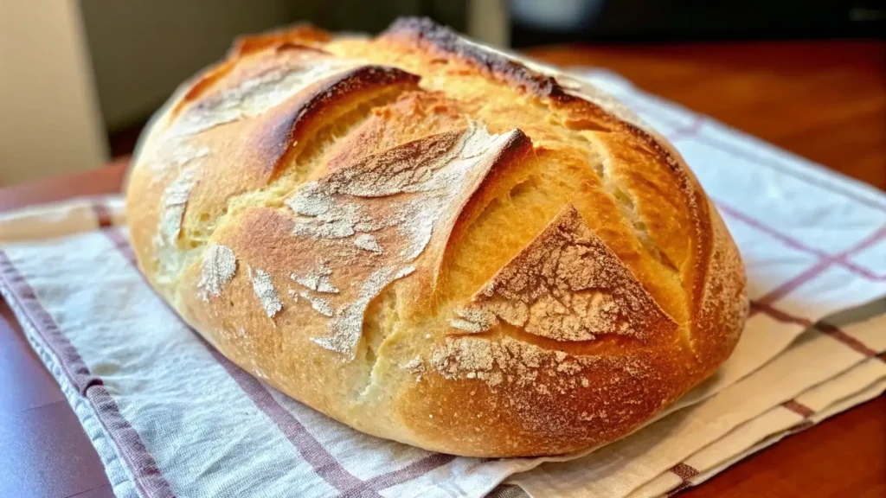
**Question:** distance from camera to the loaf of bread at column 437, row 240?
**Answer:** approximately 45.2 centimetres

**Question:** How much distance separates the camera from point column 612, row 420?
**Answer:** approximately 45.0 centimetres

**Question:** Tell me if point column 568, row 343 is nearer to the camera than 59 centimetres.
**Answer:** yes

**Question:** How far is point column 40, row 331 from me, looking through this camera?
**Answer:** approximately 53.1 centimetres

**Question:** How far would I have to move to get from point column 40, row 331 to the loaf of bread at column 437, row 240 in a straight line?
**Answer:** approximately 19.2 centimetres

**Question:** Give me the range from the camera to point column 77, row 413.
**Answer:** approximately 48.7 centimetres

**Question:** Judging from the image, how far is point column 612, row 420 from point column 568, row 343?
**Answer:** approximately 3.3 centimetres

